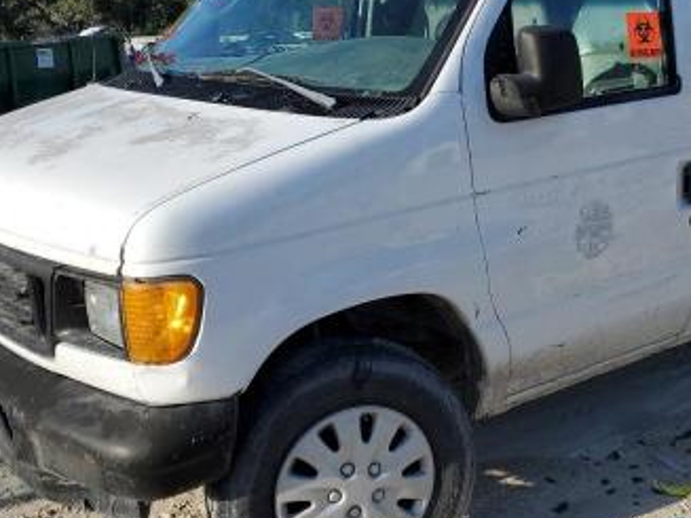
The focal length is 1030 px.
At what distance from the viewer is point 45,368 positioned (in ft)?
10.5

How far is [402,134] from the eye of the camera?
308 centimetres

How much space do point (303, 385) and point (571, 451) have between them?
5.31 feet

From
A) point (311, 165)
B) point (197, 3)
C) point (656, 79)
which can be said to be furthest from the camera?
point (197, 3)

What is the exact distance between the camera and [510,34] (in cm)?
333

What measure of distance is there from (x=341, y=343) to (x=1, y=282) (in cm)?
105

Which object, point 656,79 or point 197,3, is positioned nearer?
point 656,79

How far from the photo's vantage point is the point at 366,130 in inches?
121

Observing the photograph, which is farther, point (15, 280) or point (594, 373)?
point (594, 373)

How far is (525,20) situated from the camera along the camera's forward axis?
3391 millimetres

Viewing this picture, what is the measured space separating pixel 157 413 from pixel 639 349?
1.96 m

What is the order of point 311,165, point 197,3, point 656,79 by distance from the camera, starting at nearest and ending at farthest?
point 311,165 < point 656,79 < point 197,3

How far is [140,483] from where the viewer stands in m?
2.86

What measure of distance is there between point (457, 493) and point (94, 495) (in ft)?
3.64

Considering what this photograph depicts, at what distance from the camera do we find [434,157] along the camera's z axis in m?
3.13

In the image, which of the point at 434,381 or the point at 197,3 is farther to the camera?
the point at 197,3

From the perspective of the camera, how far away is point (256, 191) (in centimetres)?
285

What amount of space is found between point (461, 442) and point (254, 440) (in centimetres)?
71

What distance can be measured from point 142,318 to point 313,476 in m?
0.75

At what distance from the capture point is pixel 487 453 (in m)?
4.25

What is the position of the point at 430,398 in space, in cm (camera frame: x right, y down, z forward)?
(27, 44, 325)

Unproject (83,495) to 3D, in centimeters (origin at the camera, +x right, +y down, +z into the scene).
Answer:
(-77, 70, 324)

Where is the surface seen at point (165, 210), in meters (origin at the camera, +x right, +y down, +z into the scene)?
(-0.46, -0.13, 2.77)
